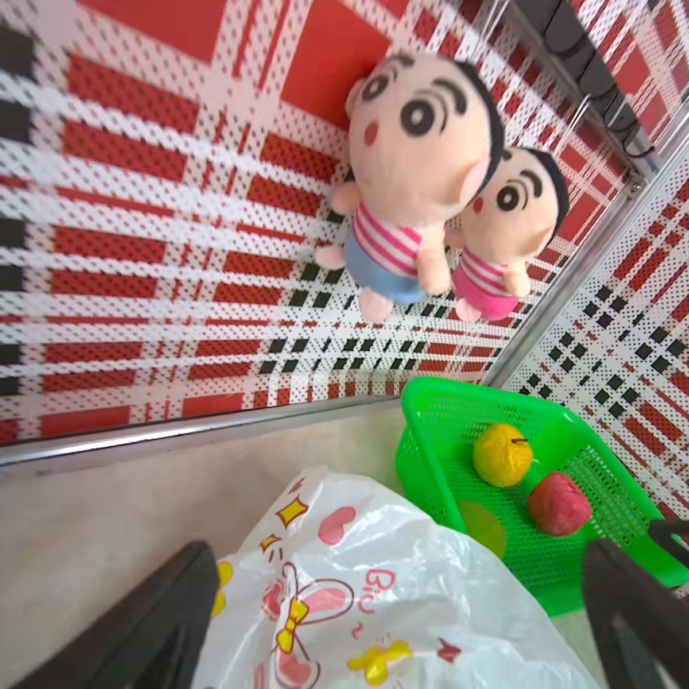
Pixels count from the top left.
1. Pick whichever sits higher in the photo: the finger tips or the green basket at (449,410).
the green basket at (449,410)
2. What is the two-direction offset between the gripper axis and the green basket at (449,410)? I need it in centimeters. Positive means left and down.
-7.6, 23.5
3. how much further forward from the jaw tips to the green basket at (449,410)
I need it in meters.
0.376
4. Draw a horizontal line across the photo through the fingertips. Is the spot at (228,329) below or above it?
above
